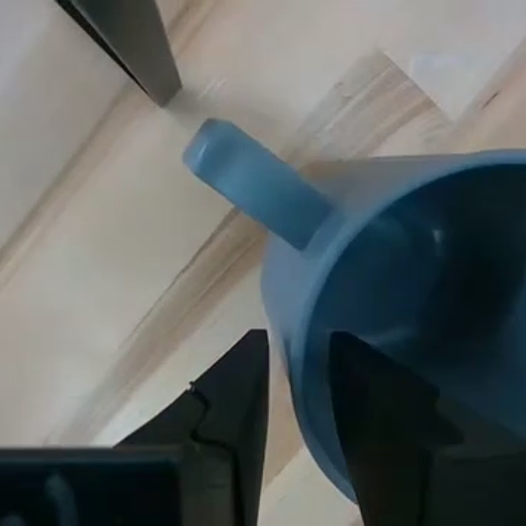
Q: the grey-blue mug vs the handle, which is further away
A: The grey-blue mug
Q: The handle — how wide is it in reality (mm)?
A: ~13 millimeters
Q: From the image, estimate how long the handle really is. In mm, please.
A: ~31 millimeters
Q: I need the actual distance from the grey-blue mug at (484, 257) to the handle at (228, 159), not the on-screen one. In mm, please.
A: ~99 millimeters
